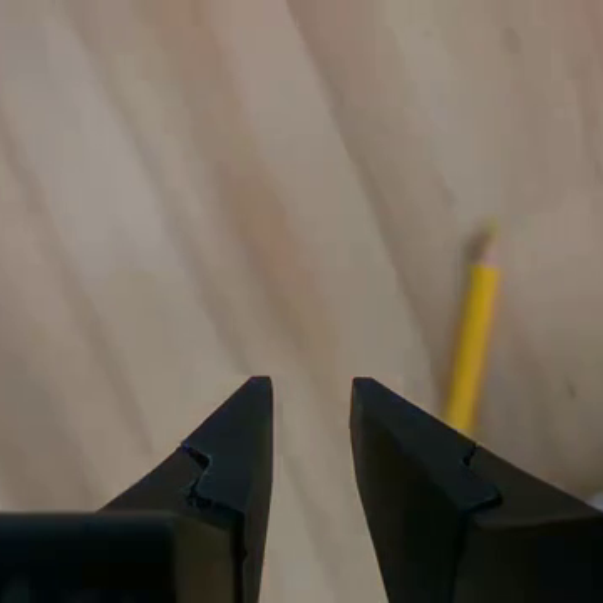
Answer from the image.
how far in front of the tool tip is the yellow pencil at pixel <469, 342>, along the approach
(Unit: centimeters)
5.8 centimeters
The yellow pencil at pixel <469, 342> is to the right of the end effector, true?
yes
